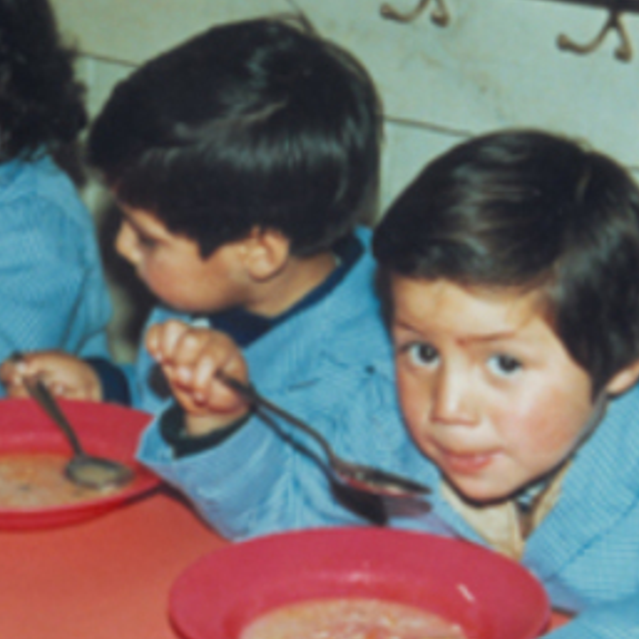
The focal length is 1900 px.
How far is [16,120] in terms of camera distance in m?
2.35

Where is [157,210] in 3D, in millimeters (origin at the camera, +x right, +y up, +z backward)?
(-167, 113, -1963)

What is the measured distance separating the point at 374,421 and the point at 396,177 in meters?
0.83

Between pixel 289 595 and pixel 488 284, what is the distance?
30 cm

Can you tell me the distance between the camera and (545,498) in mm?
1723

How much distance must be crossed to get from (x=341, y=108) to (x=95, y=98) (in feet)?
3.34

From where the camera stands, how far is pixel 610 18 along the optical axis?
88.9 inches

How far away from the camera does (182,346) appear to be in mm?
1731

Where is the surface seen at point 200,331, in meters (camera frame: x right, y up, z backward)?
(-0.11, -0.01, -1.74)

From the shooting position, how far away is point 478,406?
160cm

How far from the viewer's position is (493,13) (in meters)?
2.39

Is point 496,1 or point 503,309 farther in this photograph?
point 496,1

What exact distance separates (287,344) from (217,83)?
0.28m

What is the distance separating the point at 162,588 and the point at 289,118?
1.94 ft

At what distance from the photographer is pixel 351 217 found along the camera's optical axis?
79.8 inches

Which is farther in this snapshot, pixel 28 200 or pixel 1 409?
pixel 28 200

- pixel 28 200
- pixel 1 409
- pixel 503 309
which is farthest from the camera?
pixel 28 200

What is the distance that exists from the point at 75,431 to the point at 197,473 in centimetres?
28

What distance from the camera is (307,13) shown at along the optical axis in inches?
103

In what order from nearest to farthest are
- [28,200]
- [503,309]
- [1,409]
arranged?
1. [503,309]
2. [1,409]
3. [28,200]

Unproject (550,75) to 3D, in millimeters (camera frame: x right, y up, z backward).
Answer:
(282, 298, -2340)

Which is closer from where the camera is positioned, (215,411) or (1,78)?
(215,411)

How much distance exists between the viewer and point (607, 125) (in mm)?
2293
